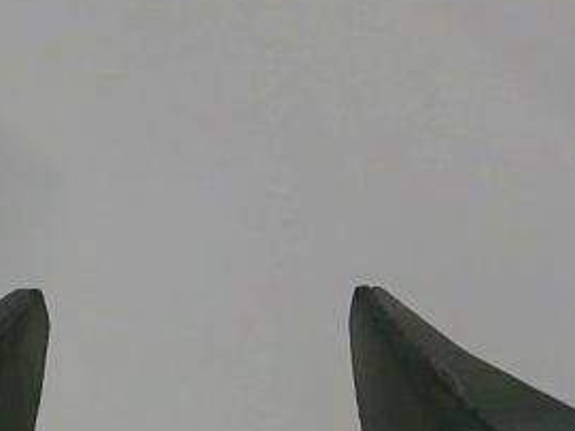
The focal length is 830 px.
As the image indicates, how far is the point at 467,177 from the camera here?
0.364 meters

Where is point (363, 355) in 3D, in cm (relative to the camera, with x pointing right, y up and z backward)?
(1.3, -2.4, -14.6)

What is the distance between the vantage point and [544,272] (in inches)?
15.39

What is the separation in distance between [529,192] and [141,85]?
190 mm

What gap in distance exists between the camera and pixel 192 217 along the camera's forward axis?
11.67 inches

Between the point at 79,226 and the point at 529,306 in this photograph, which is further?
the point at 529,306

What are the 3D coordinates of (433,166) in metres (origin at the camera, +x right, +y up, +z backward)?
(0.060, 0.020, -0.354)

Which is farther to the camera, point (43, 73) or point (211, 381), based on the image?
point (211, 381)

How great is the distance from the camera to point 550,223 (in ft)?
1.284

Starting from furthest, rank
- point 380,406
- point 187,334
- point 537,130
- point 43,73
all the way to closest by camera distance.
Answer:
point 537,130 → point 187,334 → point 43,73 → point 380,406

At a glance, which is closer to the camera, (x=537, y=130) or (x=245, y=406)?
(x=245, y=406)

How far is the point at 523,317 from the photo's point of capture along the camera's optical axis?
0.386 metres

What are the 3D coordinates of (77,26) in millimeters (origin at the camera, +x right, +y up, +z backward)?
(-71, 63, -272)

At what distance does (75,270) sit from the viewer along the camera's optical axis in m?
0.276

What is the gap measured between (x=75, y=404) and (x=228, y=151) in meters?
0.104

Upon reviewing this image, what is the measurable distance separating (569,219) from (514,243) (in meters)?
0.036

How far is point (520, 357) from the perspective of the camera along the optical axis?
1.268 ft

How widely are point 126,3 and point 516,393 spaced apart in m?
0.219

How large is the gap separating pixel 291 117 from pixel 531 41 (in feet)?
0.427

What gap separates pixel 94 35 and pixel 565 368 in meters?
0.267

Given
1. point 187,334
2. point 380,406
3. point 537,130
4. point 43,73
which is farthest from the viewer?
point 537,130

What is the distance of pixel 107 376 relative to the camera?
0.934 ft

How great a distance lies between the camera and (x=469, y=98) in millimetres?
363
